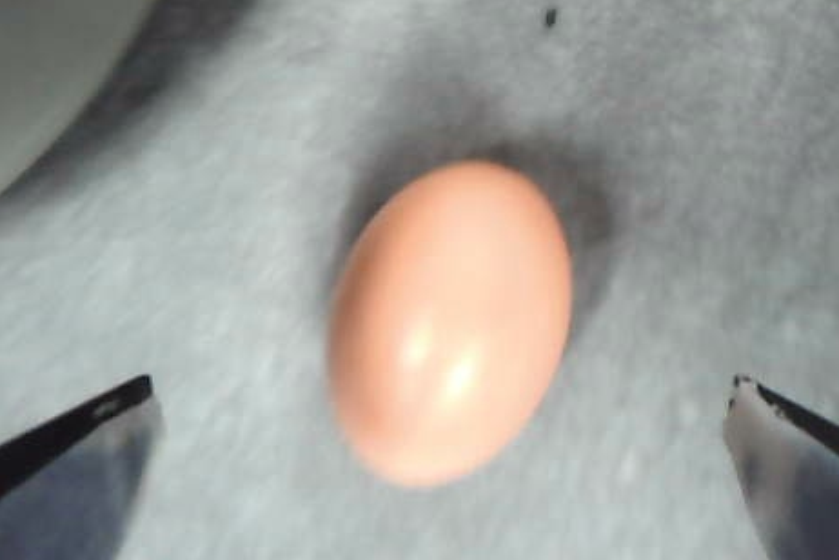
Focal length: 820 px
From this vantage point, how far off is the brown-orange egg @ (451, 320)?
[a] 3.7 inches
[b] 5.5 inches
[b] 5.5 inches
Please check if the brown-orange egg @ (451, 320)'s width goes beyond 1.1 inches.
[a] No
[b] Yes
[b] Yes
